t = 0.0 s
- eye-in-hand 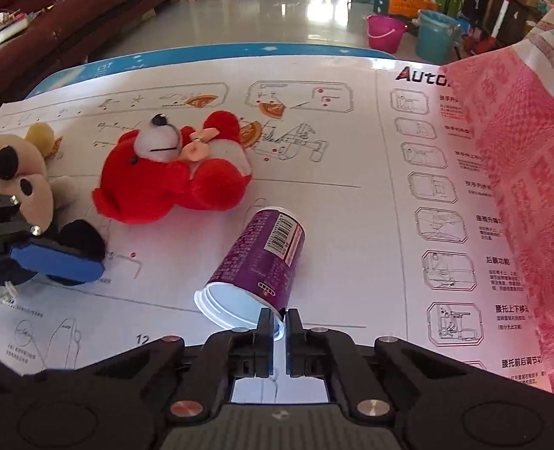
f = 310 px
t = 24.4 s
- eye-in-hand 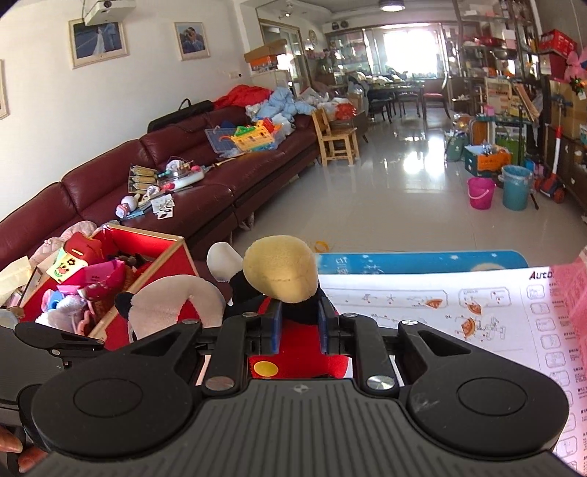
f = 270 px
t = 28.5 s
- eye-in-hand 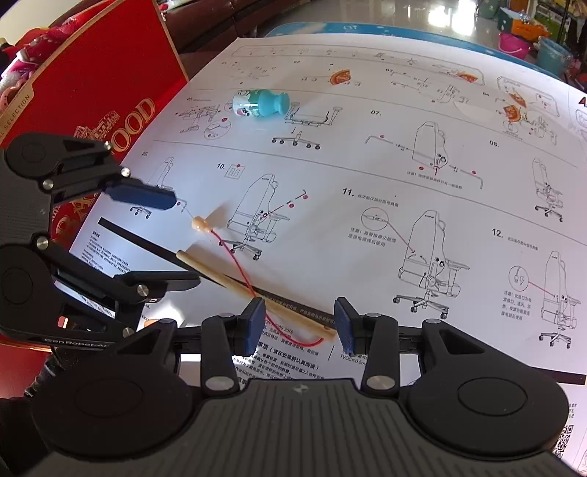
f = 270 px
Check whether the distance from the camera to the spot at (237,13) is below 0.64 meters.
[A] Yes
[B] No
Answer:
B
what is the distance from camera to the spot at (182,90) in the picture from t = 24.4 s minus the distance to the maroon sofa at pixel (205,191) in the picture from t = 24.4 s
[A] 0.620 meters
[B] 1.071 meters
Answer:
A
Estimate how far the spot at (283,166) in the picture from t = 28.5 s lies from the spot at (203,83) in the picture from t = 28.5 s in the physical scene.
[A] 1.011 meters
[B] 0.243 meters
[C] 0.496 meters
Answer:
B
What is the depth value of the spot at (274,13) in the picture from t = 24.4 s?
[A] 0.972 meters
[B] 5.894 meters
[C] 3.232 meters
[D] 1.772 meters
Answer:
C
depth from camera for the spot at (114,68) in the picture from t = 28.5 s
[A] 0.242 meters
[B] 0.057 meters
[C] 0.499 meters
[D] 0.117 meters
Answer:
A
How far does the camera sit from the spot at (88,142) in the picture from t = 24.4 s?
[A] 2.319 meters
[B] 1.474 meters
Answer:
B
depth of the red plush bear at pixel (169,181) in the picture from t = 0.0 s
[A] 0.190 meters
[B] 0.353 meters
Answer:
A
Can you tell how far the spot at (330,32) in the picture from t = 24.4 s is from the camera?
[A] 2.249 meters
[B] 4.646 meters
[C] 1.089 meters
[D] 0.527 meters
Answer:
B
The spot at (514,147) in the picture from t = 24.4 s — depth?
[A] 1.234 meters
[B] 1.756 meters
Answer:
B
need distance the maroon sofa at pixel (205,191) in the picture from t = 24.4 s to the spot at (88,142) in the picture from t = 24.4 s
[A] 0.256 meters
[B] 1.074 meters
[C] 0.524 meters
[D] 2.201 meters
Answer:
B
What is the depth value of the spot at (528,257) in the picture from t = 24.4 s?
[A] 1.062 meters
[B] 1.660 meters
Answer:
A
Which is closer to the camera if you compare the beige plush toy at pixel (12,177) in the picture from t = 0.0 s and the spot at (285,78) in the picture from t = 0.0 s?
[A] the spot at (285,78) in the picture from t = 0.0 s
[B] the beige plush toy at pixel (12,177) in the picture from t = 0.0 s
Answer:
B
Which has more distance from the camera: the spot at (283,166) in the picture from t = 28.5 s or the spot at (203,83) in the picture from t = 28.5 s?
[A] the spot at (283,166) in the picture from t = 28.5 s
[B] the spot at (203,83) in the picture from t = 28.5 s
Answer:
B
